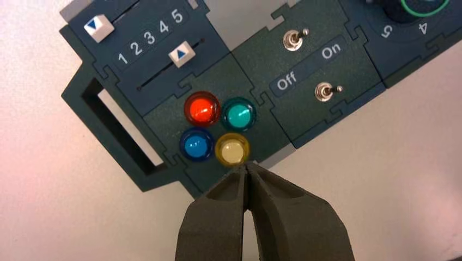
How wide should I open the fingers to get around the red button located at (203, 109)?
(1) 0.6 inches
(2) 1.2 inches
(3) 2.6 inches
(2)

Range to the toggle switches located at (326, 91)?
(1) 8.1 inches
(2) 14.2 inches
(1)

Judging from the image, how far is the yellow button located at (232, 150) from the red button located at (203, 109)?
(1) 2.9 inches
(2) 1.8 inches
(2)

